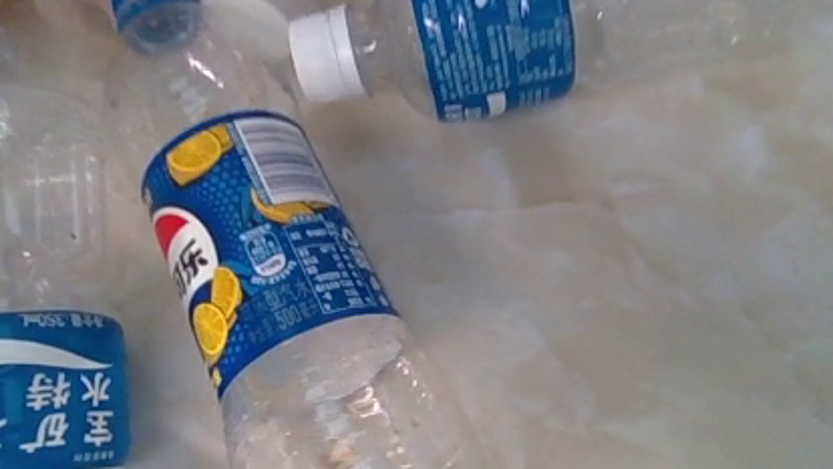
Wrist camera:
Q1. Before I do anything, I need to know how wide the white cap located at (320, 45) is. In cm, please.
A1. 1.9cm

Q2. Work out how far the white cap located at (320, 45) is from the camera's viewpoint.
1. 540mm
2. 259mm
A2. 2

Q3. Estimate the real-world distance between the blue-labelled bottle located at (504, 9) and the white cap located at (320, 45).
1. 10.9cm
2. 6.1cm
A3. 2

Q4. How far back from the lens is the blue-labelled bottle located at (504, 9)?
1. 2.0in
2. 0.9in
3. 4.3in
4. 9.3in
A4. 4

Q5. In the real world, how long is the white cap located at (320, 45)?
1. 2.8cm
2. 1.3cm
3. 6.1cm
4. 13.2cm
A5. 1

